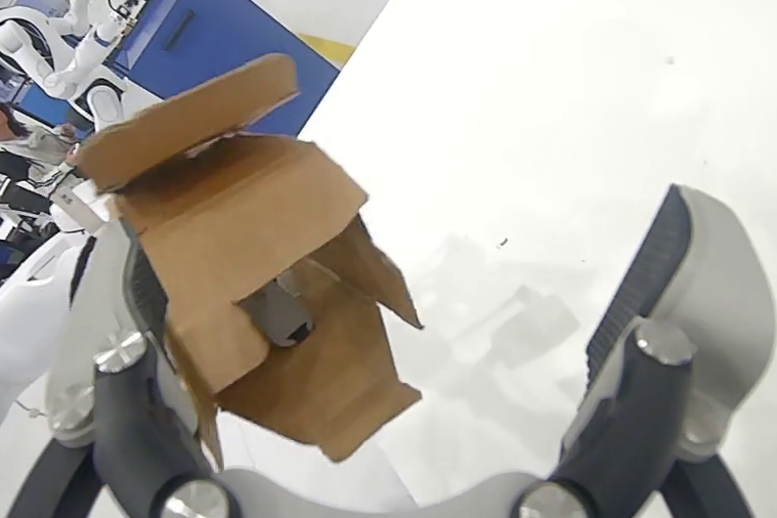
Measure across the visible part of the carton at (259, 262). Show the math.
Actual size ≈ 14.7 cm
Edges: (185, 93), (346, 457)
Size in the image = √((346 − 185)² + (457 − 93)²) = 398 px
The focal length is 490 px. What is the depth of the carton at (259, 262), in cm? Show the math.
Distance = focal length × actual size ÷ size in the image = 490 × 14.7 ÷ 398 = 18.1 cm
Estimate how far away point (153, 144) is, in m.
0.166
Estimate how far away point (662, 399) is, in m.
0.064
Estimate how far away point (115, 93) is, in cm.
233.1
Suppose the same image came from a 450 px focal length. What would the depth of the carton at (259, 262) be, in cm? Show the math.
Distance = focal length × actual size ÷ size in the image = 450 × 14.7 ÷ 398 = 16.6 cm
